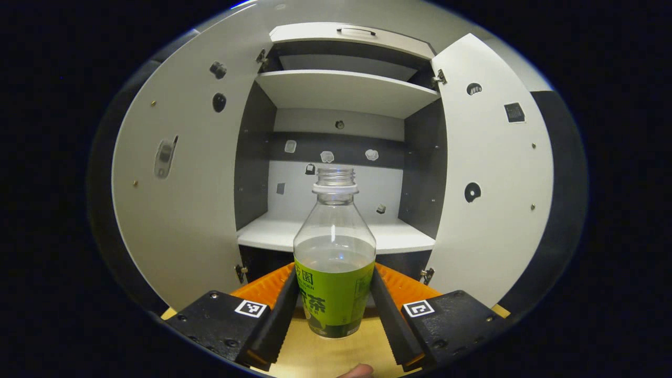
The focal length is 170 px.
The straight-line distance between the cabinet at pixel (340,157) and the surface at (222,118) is 42 cm.
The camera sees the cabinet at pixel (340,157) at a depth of 59 cm.
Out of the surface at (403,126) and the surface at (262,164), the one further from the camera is the surface at (403,126).
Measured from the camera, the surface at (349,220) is 11 cm away.
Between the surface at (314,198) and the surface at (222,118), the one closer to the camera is the surface at (222,118).
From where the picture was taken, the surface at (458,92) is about 23 cm away.
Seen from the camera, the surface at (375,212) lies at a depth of 62 cm.
